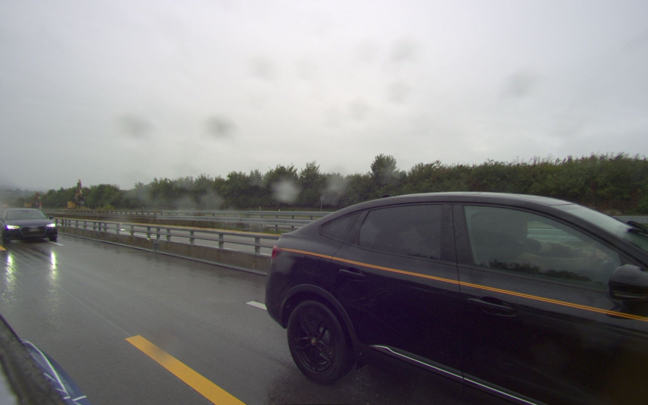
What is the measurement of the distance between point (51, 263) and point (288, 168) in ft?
162

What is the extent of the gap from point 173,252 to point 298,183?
43.6m

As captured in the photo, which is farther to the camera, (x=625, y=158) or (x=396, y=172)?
(x=396, y=172)

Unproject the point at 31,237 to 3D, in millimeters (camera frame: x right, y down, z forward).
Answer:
(-12636, 1560, 14794)

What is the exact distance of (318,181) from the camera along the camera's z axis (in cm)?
5138

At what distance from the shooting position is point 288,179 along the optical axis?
55.8m

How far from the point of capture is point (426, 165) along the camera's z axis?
138 feet

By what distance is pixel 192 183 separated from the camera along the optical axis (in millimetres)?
76660

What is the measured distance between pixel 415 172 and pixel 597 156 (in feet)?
60.3

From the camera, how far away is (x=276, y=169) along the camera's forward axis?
58.9 metres

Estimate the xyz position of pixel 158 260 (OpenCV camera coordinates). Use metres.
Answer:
(-5.11, 1.84, 10.75)

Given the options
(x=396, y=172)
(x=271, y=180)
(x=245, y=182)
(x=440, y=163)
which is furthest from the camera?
(x=245, y=182)

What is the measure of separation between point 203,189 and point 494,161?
182ft

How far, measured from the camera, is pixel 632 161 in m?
28.4

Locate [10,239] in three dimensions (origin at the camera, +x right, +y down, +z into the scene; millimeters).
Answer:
(-13175, 1563, 14394)

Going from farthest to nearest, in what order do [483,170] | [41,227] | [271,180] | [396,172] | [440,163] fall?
[271,180], [396,172], [440,163], [483,170], [41,227]

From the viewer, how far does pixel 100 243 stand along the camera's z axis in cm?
1411

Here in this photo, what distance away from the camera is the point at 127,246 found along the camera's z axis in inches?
496

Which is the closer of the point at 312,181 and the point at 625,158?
the point at 625,158

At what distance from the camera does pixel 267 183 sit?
191ft

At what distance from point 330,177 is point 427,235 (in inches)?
1927

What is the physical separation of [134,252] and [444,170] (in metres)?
35.9

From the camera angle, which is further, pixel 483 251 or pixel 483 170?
pixel 483 170
